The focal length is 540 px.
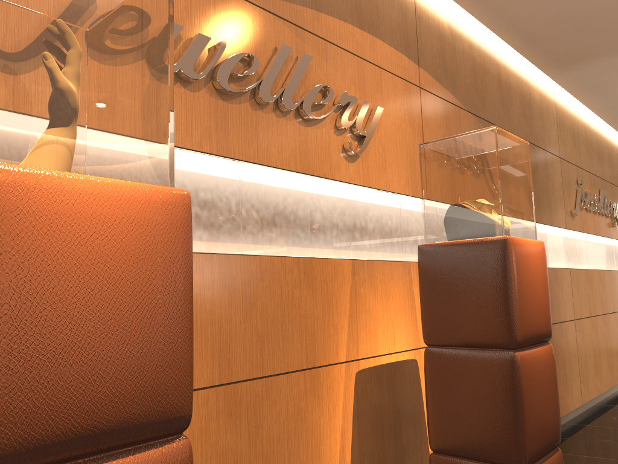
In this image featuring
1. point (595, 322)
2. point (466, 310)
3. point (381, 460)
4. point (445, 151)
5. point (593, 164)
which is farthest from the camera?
point (593, 164)

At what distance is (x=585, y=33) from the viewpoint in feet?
14.3

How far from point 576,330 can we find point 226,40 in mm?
4692

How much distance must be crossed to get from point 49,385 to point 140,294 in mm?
210

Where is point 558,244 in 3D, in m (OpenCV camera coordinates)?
(2.45, 0.13, 5.25)

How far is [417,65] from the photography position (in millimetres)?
3516

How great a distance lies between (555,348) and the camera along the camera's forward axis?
16.0 feet

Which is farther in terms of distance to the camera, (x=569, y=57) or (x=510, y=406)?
(x=569, y=57)

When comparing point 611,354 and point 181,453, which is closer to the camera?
point 181,453

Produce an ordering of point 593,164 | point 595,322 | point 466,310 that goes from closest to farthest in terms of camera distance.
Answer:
point 466,310, point 595,322, point 593,164

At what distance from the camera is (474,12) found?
397 cm

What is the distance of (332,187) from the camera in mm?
2736

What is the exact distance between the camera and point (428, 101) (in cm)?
358

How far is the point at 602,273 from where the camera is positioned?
20.6ft

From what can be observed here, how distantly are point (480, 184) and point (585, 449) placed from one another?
2.94 meters

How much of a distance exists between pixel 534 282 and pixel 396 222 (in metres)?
0.92

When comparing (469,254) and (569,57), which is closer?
(469,254)

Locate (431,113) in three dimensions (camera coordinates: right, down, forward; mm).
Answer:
(825, -792, 3593)

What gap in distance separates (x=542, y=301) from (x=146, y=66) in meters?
2.09

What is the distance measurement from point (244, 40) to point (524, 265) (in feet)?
5.21

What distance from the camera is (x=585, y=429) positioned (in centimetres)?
476

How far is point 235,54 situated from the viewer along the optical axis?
2.27 metres

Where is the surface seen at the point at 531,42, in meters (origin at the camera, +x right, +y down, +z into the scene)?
(1.87, -1.59, 4.50)
